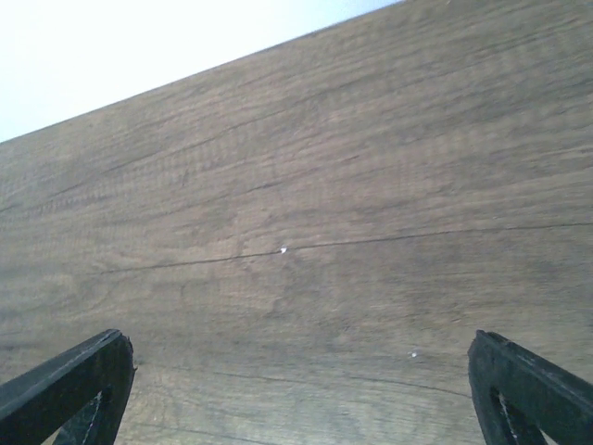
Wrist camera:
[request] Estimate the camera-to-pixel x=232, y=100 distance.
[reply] Roughly 29.8 cm
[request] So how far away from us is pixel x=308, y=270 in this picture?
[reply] Roughly 24.1 cm
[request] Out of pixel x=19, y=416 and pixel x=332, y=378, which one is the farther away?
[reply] Pixel x=332, y=378
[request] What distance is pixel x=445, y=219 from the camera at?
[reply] Roughly 21.2 cm
